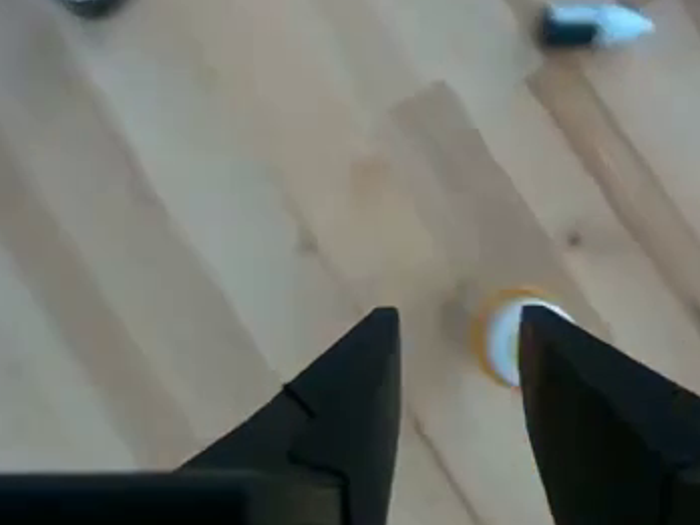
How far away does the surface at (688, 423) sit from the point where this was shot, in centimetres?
6.4
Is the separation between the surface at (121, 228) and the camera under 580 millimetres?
Yes
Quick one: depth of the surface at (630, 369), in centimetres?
7.7
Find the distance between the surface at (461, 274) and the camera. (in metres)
0.288
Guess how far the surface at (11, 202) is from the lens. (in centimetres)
30.0
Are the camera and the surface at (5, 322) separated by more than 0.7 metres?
No
